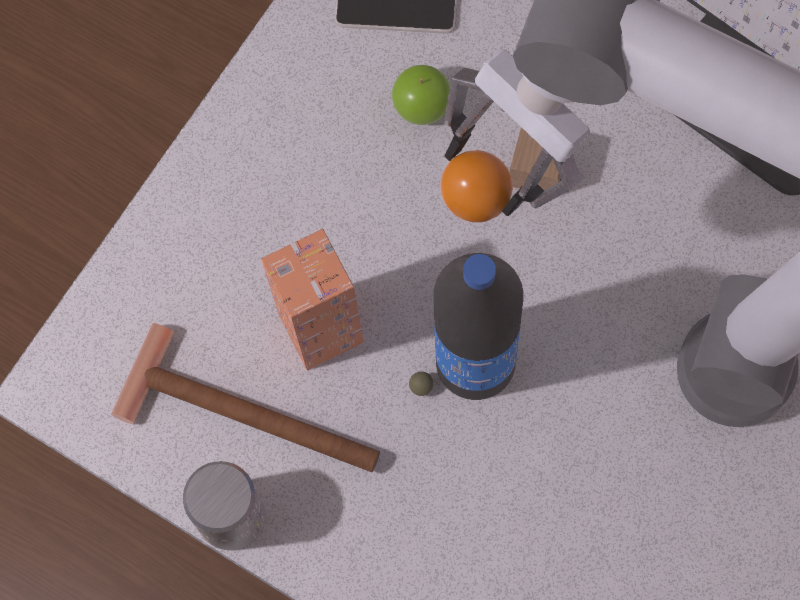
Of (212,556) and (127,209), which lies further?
(212,556)

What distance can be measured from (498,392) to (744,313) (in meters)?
0.32

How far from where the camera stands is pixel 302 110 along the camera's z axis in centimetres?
202.7

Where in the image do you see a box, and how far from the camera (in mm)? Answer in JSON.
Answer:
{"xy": [314, 298], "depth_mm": 1750}

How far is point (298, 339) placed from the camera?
1.82 meters

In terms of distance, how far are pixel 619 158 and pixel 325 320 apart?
42.1 cm

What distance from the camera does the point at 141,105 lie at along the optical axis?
3009mm

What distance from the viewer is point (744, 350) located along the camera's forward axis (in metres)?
1.74

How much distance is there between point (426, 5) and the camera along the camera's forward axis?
2055 mm

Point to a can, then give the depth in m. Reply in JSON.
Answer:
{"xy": [224, 505], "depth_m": 1.774}

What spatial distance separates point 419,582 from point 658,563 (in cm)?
25.3

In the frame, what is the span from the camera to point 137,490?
189.4 cm

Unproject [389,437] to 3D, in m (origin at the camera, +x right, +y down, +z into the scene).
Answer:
(-0.011, 0.149, 1.904)

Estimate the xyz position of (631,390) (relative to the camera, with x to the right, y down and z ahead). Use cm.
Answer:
(25.2, 9.9, 191.2)

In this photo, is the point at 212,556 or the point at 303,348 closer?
the point at 303,348

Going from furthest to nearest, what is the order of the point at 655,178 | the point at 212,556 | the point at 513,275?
the point at 212,556 > the point at 655,178 > the point at 513,275

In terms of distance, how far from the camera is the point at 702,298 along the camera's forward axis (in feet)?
6.37

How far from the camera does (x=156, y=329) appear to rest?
6.306ft

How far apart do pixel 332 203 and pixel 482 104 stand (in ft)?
1.46
